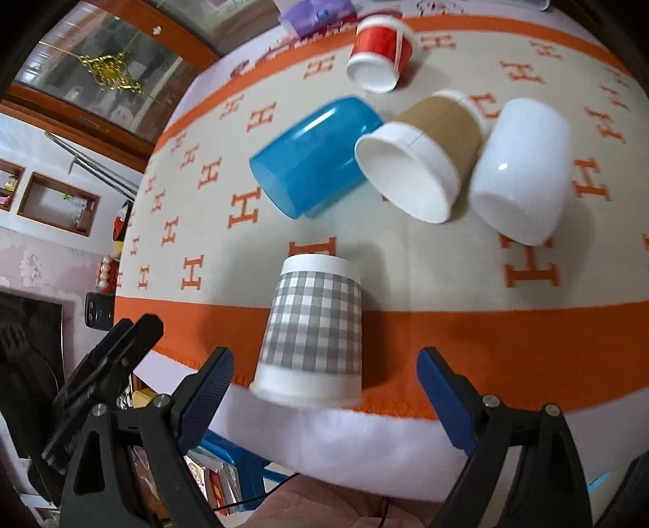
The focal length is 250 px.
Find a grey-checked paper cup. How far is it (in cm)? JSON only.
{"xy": [314, 331], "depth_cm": 12.8}
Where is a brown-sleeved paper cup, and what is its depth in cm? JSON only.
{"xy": [422, 163], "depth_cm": 11.0}
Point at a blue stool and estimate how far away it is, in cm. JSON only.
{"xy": [239, 459], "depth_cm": 53.7}
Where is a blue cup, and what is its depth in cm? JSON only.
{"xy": [314, 156], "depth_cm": 16.1}
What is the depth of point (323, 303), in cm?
13.4
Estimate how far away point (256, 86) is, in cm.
31.3
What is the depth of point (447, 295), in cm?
15.2
